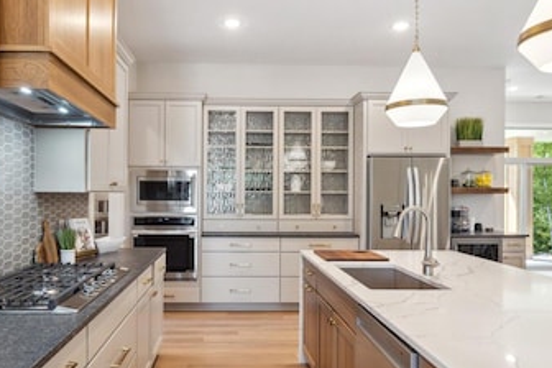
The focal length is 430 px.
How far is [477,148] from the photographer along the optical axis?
5314 millimetres

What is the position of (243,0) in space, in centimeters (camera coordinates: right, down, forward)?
(-28, -148, 351)

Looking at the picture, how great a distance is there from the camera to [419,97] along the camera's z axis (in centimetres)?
260

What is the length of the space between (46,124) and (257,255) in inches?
113

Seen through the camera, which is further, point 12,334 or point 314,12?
point 314,12

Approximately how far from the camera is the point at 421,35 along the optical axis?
4.43m

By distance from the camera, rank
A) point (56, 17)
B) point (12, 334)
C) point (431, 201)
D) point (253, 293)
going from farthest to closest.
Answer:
point (253, 293) → point (431, 201) → point (56, 17) → point (12, 334)

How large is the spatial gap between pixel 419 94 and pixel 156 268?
2110 millimetres

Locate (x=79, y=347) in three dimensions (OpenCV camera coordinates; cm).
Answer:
(-68, 56, 141)

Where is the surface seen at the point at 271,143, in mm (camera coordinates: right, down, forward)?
(-75, -466, 5051)

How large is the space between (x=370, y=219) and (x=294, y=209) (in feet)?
2.86

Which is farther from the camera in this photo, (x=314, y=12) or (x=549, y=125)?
(x=549, y=125)

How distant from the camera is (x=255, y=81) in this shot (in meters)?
5.23

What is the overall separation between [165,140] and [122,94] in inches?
49.1

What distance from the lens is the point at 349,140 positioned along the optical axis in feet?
16.9

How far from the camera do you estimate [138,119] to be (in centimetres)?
462

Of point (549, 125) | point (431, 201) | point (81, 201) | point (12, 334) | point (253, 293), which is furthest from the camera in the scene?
point (549, 125)

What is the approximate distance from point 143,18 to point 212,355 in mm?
2966

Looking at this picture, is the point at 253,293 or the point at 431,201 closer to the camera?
the point at 431,201

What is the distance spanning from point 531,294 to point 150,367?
2.31 meters

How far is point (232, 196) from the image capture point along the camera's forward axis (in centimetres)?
497

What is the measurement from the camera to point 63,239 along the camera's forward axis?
251cm

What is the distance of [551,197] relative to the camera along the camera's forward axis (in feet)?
25.8
